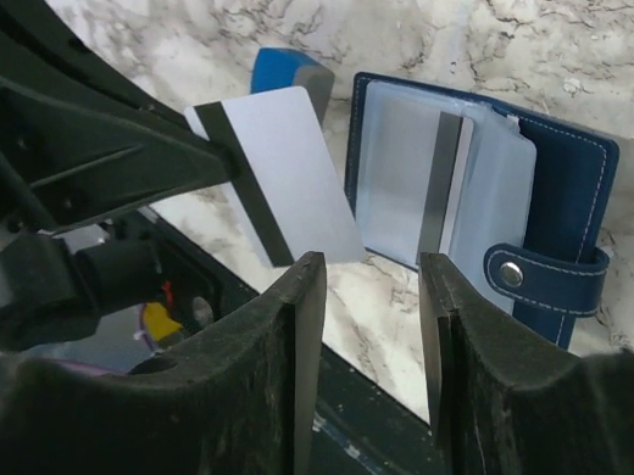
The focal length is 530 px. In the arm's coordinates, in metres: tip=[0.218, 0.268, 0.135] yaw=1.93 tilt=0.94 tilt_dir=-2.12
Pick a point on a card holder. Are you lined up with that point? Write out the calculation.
Card holder: pixel (543, 268)
Where the gripper would land, going straight down: (502, 217)
Gap right in the image: about 0.020 m
Gap up in the image: about -0.015 m
Image right, in the arm's axes = (cos(yaw), sin(yaw)) = (cos(1.93), sin(1.93)) = (-0.352, 0.936)
Image up, in the arm's axes = (-sin(yaw), cos(yaw)) = (-0.936, -0.352)
Move = gap right * image right + gap up * image up = 0.020 * (-0.352, 0.936) + (-0.015) * (-0.936, -0.352) = (0.007, 0.024) m
Goal = tip + move = (0.218, 0.268) + (0.007, 0.024) = (0.225, 0.292) m
Distance to move = sqrt(0.007^2 + 0.024^2) = 0.025 m
Lined up (within 0.02 m)? 0.025 >= 0.02, so no
